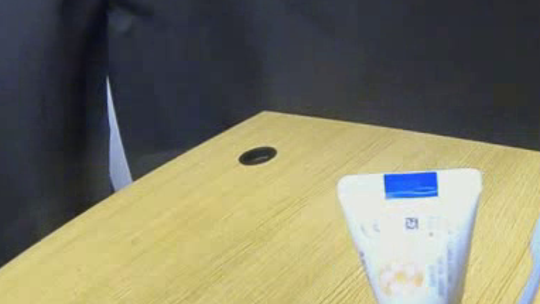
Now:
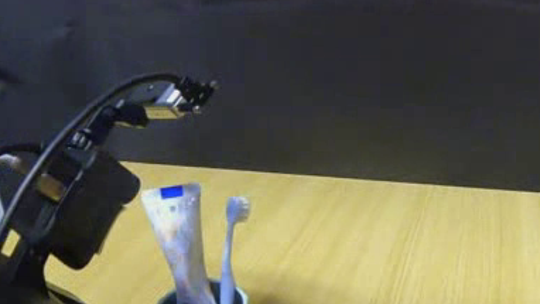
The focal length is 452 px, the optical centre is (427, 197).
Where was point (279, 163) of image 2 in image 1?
[498, 130]
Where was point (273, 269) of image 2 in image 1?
[507, 294]
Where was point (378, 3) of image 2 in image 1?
out of view
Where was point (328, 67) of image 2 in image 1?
out of view
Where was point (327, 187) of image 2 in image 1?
out of view
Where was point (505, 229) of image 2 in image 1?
out of view
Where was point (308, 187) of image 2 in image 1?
out of view
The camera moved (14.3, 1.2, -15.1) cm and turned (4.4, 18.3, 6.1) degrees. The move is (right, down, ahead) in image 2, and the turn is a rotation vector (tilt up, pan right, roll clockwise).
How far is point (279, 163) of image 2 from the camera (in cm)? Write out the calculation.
In image 1: (498, 130)
Lens distortion: too large to triangulate
Depth ≈ 70.1 cm
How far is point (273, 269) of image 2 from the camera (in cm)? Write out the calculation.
In image 1: (507, 294)
Lens distortion: too large to triangulate
Depth ≈ 47.8 cm
